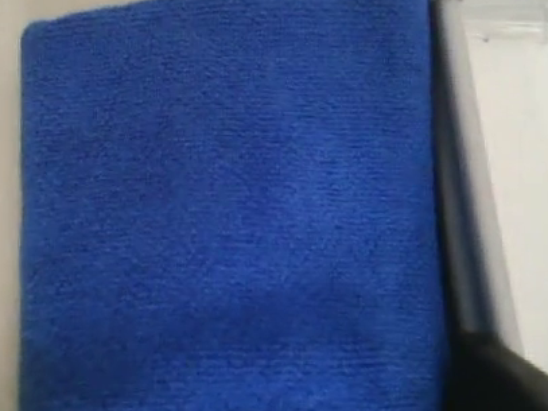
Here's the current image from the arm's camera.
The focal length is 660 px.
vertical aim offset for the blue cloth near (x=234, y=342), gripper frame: 0.4 in up
